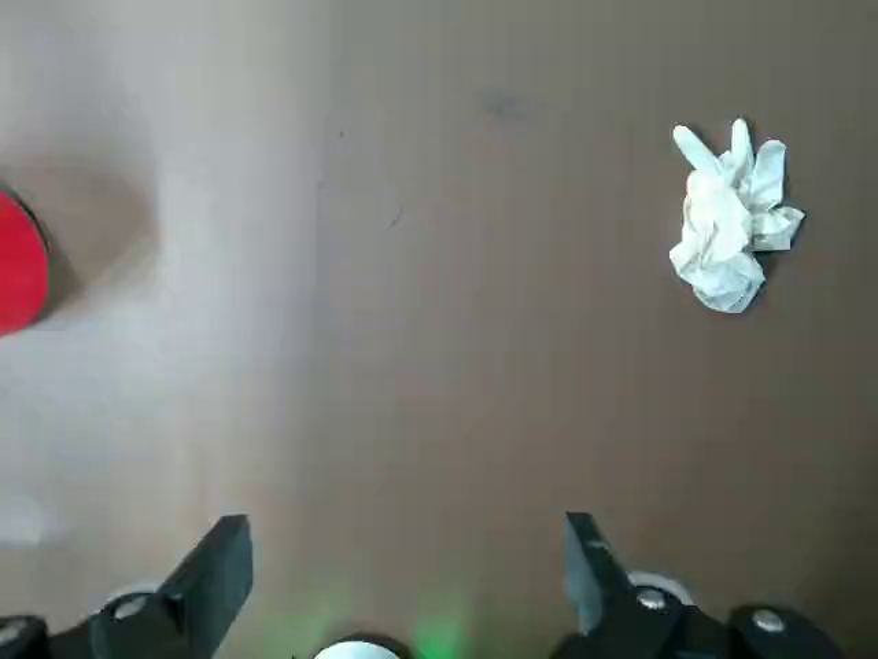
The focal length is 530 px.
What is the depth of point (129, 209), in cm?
56.8
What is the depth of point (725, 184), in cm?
50.9
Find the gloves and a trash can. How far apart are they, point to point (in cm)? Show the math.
Gloves: pixel (727, 228), depth: about 50.9 cm
Trash can: pixel (17, 262), depth: about 53.7 cm
Gap in the image plane: about 70.9 cm
Depth gap = 53.7 - 50.9 = 2.8 cm
Distance = sqrt(gap in the image plane^2 + depth gap^2) = sqrt(70.9^2 + 2.8^2) = 71.0 cm
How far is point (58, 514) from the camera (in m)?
0.682
